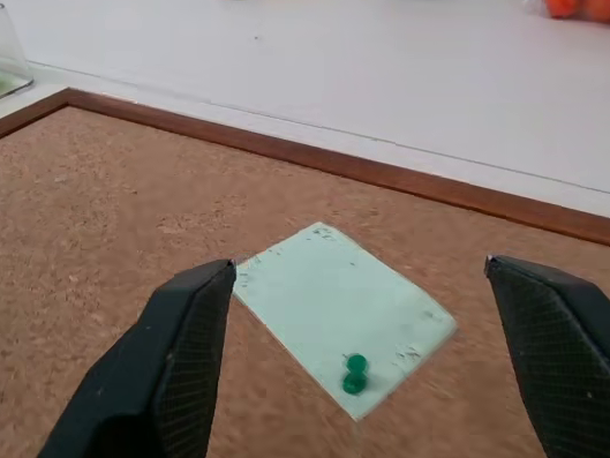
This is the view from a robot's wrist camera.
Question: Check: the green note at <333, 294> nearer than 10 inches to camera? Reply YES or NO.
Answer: YES

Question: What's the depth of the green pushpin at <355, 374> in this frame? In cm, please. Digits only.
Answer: 14.3

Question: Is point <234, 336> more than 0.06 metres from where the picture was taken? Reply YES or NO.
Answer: YES

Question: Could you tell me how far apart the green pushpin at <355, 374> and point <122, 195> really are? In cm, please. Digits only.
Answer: 14.6

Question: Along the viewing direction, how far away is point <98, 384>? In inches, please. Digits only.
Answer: 2.4

